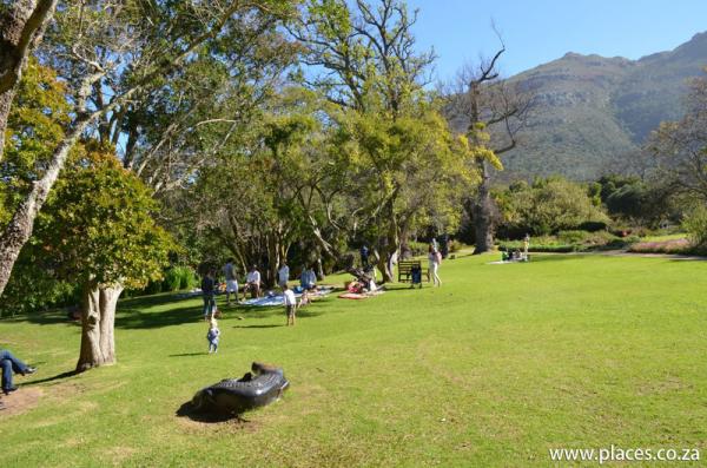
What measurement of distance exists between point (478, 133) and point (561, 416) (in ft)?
60.6

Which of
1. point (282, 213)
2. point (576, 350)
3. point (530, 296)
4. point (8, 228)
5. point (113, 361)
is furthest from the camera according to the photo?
point (282, 213)

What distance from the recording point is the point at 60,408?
8992 mm

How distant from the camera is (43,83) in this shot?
11.4 metres

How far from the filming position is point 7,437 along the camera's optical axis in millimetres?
7691

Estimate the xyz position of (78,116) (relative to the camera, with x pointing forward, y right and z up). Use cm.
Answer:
(874, -469, 201)

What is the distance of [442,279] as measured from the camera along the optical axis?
22.9 metres

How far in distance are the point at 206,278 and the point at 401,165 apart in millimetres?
8742

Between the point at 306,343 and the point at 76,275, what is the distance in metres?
5.31

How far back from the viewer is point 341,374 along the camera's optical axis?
921cm

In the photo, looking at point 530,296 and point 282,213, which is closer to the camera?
point 530,296

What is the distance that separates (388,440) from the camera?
20.7 feet

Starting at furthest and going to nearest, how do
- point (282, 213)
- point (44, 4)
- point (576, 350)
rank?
1. point (282, 213)
2. point (576, 350)
3. point (44, 4)

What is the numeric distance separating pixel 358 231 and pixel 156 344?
14.8 metres

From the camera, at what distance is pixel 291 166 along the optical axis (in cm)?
2080

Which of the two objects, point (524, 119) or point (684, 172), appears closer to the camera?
point (684, 172)

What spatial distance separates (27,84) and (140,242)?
152 inches

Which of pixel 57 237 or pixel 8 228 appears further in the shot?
pixel 57 237

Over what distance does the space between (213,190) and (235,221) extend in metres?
4.16

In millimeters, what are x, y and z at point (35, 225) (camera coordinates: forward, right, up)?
(9977, -6181, 161)

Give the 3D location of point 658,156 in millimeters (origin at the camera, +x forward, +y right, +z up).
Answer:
(34500, 20503, 5235)

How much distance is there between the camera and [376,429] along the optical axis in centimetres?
666

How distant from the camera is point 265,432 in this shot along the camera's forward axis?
7.02 metres
